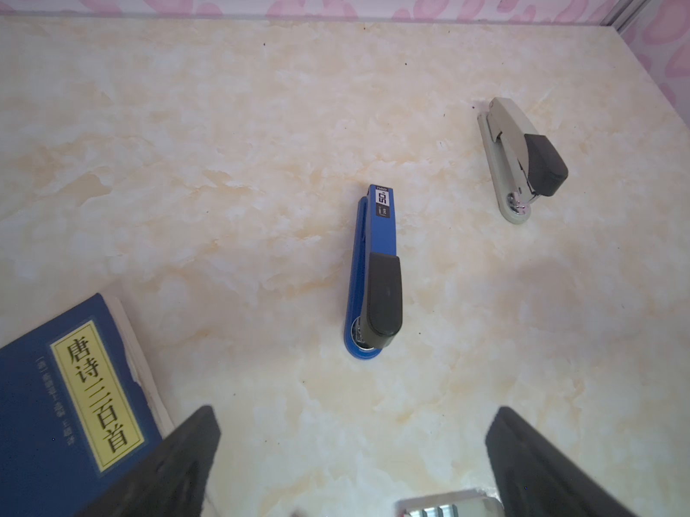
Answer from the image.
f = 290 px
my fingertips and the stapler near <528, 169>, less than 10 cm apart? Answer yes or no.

no

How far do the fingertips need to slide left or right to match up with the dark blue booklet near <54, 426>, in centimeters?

left 19.8

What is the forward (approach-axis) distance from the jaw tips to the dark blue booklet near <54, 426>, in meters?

0.067

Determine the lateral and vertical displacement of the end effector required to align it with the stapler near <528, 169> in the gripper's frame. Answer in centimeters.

right 19.1, up 2.8

